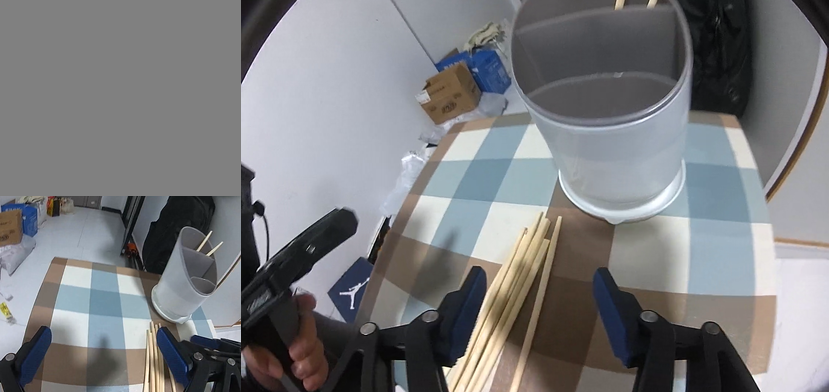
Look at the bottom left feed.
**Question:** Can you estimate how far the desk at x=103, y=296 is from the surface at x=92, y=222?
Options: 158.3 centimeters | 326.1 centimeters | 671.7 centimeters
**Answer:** 158.3 centimeters

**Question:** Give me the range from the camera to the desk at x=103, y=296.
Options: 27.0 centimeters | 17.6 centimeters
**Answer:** 27.0 centimeters

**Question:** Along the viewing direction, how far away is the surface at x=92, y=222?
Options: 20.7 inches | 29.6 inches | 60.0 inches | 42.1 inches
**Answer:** 60.0 inches

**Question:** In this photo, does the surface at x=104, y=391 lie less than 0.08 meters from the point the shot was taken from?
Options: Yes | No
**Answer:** No

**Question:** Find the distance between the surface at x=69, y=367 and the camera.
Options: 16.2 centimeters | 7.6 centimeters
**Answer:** 16.2 centimeters

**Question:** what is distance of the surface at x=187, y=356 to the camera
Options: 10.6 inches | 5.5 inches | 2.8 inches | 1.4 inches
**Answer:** 2.8 inches

